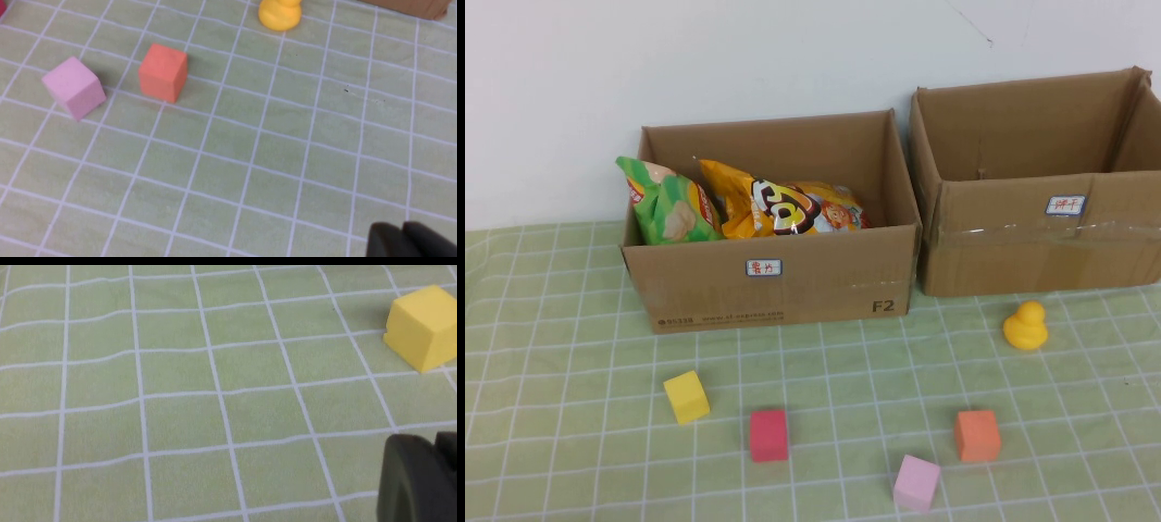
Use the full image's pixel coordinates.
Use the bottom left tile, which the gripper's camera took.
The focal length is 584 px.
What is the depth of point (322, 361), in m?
0.387
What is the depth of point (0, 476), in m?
0.325
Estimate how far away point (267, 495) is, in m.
0.314
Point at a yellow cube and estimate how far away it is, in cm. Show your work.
Location: (428, 325)
Endpoints: (403, 358), (451, 295)
Span in the image = √((451 - 403)² + (358 - 295)²) = 79 px
Real span ≈ 4.9 cm
Depth = focal length · real span / span in the image = 584 · 4.9 / 79 = 36.2 cm
